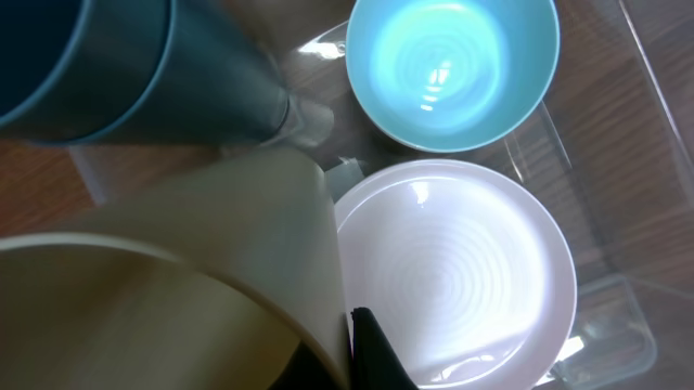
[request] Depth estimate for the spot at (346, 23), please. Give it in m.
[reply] 0.270 metres.
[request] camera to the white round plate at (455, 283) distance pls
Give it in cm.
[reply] 25.9 centimetres.
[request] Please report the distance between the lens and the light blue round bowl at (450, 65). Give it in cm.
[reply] 23.8 centimetres.
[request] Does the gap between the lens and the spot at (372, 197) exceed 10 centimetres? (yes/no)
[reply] Yes.
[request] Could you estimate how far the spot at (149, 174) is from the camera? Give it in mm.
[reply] 306 millimetres.
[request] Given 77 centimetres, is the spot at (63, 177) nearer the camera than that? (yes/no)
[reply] Yes.
